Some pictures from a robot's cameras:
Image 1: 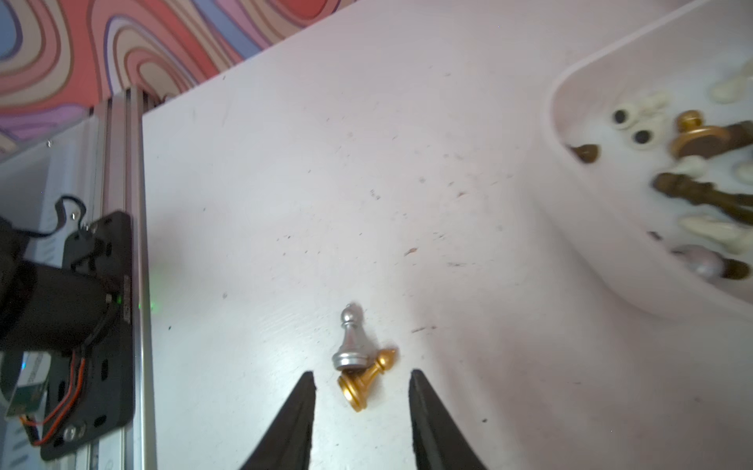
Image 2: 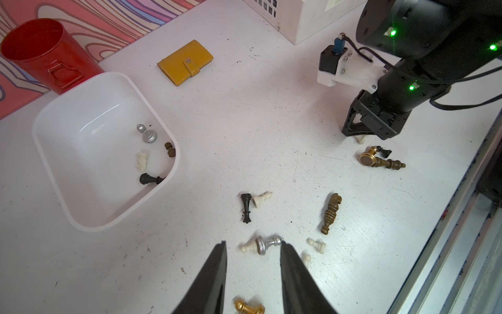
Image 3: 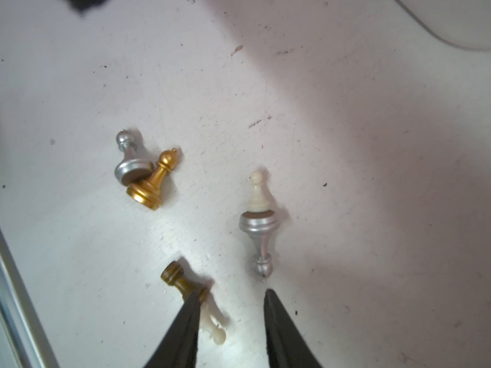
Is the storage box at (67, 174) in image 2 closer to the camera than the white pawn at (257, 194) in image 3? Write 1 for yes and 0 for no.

0

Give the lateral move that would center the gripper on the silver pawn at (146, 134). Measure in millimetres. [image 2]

195 millimetres left

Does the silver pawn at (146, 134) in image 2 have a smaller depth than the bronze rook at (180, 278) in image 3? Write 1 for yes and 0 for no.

0

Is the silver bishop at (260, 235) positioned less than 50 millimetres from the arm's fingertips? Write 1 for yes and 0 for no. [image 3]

1

